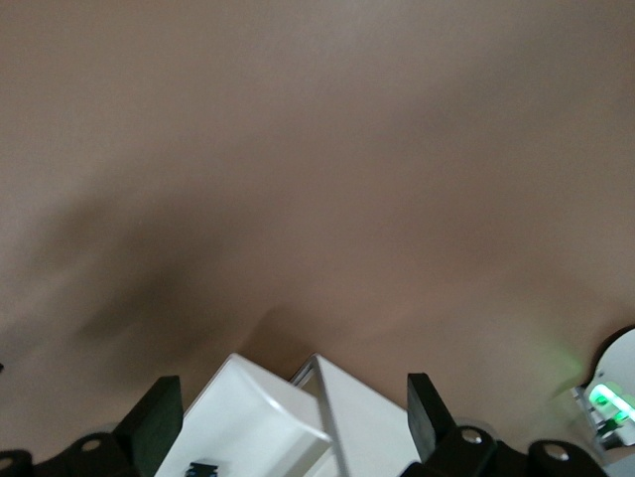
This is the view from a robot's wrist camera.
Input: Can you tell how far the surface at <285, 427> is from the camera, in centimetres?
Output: 44.1
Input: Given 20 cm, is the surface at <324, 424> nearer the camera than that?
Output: No.
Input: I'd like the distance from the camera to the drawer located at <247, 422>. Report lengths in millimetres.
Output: 432
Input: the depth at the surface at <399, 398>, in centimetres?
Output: 55.9
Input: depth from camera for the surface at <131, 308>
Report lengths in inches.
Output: 17.9
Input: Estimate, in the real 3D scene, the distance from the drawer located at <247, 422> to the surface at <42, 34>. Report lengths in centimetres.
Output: 44.9
